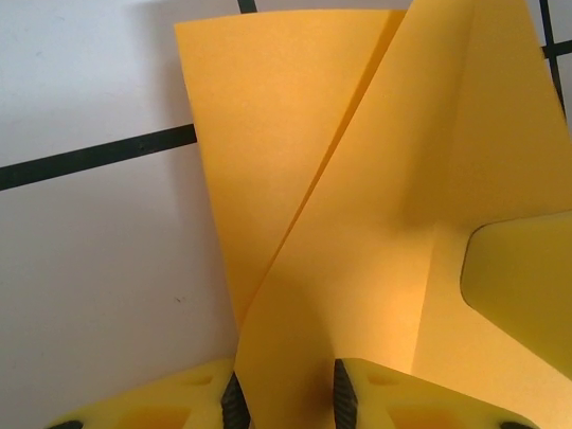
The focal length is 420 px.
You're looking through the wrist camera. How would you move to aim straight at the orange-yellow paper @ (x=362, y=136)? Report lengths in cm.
right: 2 cm / up: 5 cm

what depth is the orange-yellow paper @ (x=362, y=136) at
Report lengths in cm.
10 cm

